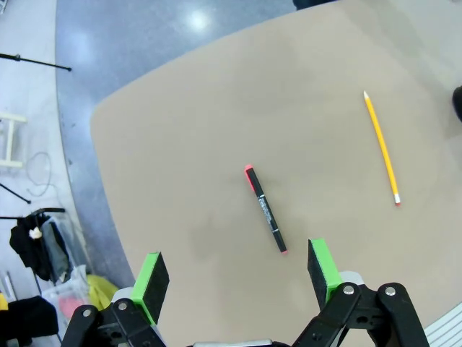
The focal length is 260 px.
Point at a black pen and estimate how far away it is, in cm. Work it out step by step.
Pixel: (250, 173)
Endpoints: (247, 166), (285, 254)
Span in pixels = √((285 − 247)² + (254 − 166)²) = 96 px
Actual span ≈ 13.8 cm
Depth = focal length × actual span / span in pixels = 260 × 13.8 / 96 = 37.4 cm
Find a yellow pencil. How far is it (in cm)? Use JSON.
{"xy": [366, 97], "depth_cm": 36.1}
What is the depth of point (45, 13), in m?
1.830
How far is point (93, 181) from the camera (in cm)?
150.8
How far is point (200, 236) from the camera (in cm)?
38.7
